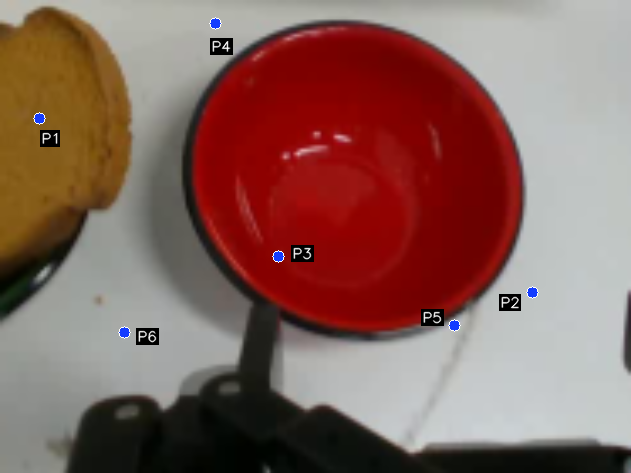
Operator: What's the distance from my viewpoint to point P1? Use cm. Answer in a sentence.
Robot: The estimated depth of point P1 from the camera is 31.0 centimeters.
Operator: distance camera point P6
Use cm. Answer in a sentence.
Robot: From the viewpoint of this photo, point P6 is 34.3 centimeters away.
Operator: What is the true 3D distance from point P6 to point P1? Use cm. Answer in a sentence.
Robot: As the crow flies, point P6 to point P1 is 9.8 centimeters.
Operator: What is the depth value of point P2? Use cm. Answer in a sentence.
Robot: In this image, the depth of point P2 is roughly 38.2 centimeters.
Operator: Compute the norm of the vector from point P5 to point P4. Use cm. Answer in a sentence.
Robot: The direct distance between point P5 and point P4 works out to 19.6 centimeters.
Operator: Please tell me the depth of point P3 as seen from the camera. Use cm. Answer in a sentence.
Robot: The z-distance from the camera to point P3 is 35.8 centimeters.
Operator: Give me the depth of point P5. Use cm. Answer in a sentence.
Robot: Point P5 has a depth from the camera of 36.9 centimeters.
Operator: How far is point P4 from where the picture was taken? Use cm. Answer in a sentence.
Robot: The camera sees point P4 at a depth of 40.6 centimeters.
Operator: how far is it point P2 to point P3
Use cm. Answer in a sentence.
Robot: Between point P2 and point P3, the distance is 12.6 centimeters.
